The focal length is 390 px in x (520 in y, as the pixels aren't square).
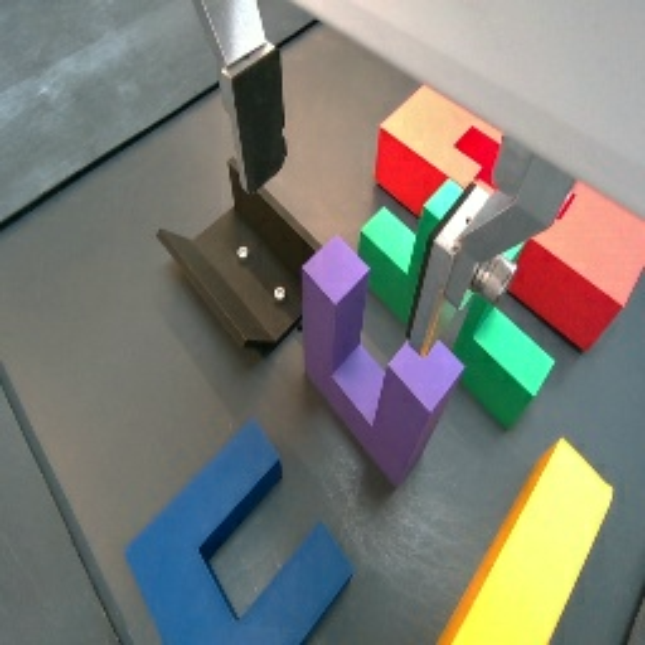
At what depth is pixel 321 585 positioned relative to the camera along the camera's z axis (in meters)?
0.228

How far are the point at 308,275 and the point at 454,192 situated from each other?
0.113 m

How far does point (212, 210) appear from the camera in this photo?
0.399m

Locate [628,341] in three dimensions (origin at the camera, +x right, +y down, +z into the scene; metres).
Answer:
(0.269, 0.012, 0.334)

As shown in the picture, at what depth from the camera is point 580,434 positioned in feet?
0.981

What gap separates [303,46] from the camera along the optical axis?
1.743 ft

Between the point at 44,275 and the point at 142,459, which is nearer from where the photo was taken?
the point at 142,459

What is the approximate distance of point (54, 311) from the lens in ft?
1.139

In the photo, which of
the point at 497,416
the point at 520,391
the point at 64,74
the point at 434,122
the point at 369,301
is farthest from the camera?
the point at 64,74

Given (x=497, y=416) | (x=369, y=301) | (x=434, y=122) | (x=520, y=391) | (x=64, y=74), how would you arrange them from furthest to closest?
(x=64, y=74), (x=434, y=122), (x=369, y=301), (x=497, y=416), (x=520, y=391)

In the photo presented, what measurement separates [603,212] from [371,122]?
0.246m

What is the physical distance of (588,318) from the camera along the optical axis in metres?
0.308

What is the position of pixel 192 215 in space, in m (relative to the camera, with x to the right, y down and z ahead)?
(-0.124, -0.081, 0.397)

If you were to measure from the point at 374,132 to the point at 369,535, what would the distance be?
332mm

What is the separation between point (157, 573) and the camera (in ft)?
0.757

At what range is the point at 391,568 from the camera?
260 millimetres

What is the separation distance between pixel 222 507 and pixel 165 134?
0.343m

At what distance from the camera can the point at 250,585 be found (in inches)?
10.04

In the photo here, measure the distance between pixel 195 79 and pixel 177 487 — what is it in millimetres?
367

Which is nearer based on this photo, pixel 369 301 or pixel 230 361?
pixel 230 361

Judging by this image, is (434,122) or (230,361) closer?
(230,361)

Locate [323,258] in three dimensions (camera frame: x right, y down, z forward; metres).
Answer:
(0.005, -0.030, 0.243)
